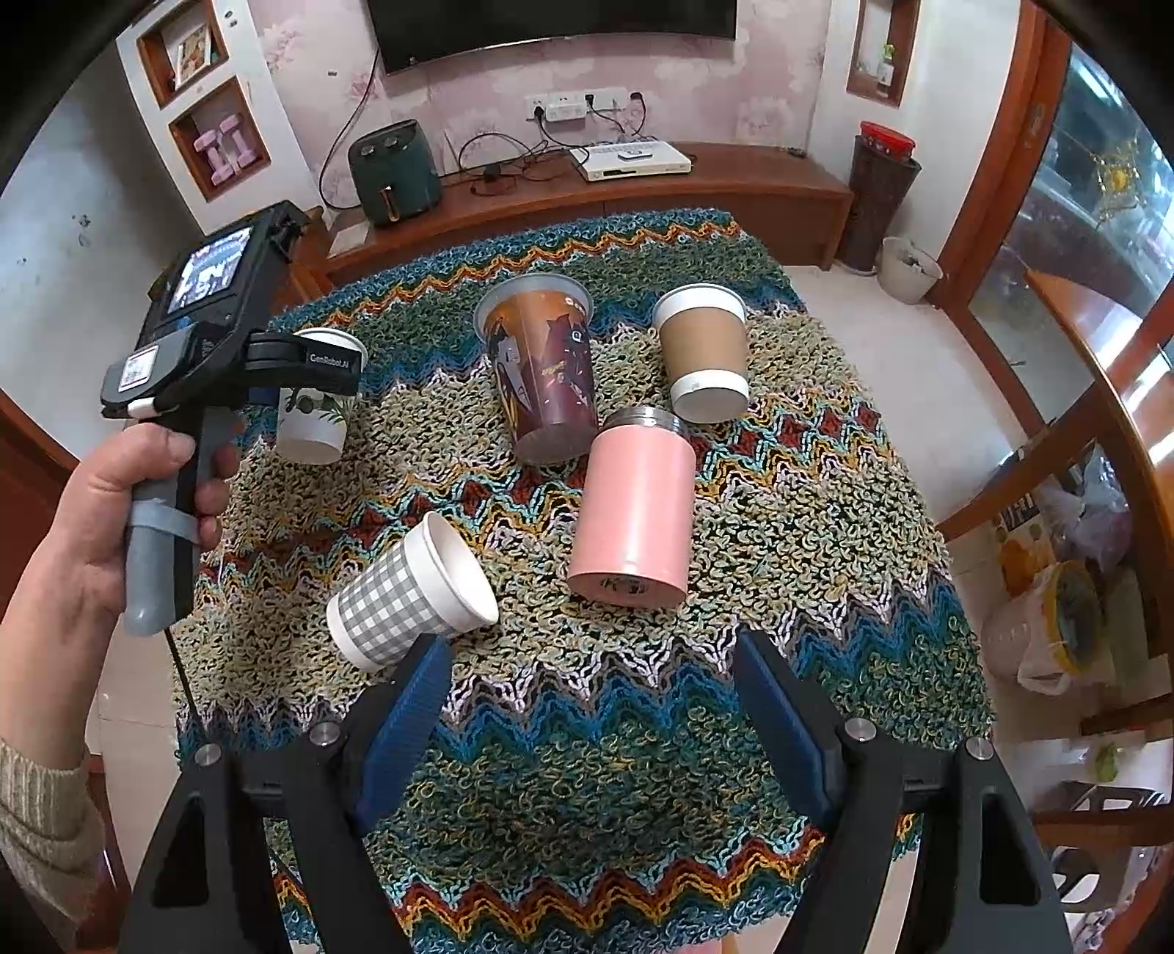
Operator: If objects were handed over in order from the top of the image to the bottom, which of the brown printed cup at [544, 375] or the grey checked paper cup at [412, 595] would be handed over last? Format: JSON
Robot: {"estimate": "the grey checked paper cup"}
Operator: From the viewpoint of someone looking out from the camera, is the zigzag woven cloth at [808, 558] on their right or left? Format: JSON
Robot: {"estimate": "right"}
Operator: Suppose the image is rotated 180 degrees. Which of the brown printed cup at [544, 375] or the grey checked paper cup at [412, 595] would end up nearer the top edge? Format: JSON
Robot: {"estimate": "the grey checked paper cup"}
